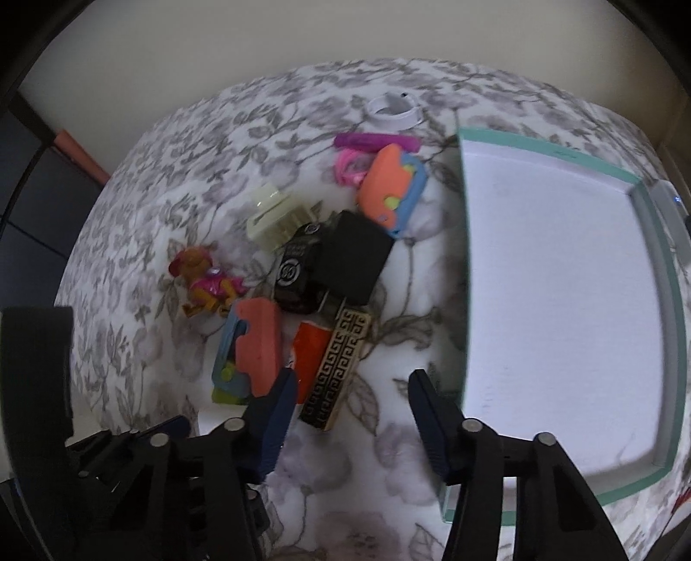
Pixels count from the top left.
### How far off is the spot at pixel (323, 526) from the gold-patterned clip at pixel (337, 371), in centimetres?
roughly 11.9 centimetres

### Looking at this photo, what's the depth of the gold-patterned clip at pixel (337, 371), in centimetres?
roughly 16.0 centimetres

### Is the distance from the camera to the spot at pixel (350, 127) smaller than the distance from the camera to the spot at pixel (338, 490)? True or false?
false

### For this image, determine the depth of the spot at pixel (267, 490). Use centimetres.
roughly 15.6 centimetres

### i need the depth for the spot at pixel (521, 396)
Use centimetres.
roughly 13.8 centimetres

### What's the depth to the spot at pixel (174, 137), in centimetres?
roughly 38.9 centimetres

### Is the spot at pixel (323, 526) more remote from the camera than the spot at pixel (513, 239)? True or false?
false

